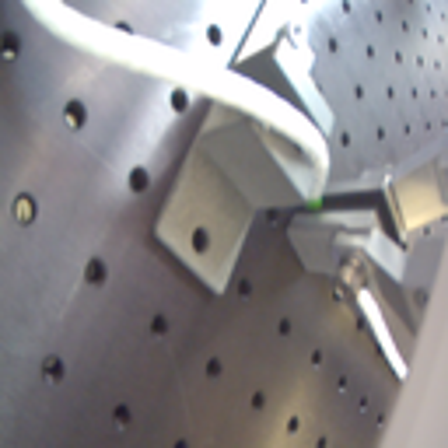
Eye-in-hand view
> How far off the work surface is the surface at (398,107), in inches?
~0.0 inches.
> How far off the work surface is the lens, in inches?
~4.1 inches.
